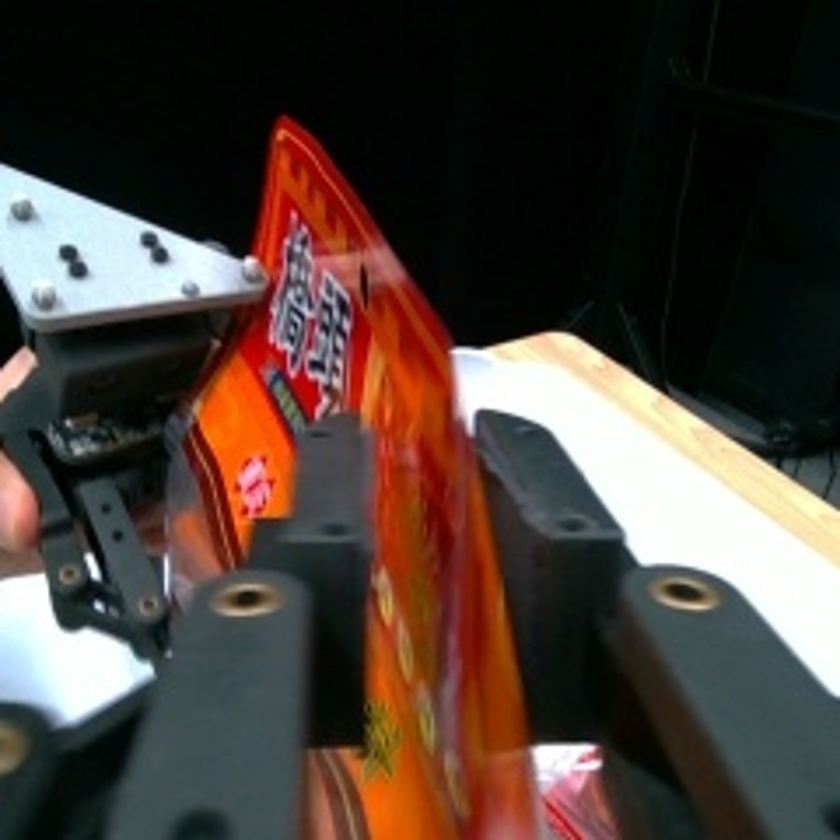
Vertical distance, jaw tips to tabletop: 24.9cm.
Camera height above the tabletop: 31.2cm.
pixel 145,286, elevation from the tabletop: 23.8cm.
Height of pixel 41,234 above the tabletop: 24.7cm.
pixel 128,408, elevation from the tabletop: 19.6cm.
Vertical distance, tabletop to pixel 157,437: 18.9cm.
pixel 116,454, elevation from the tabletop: 18.6cm.
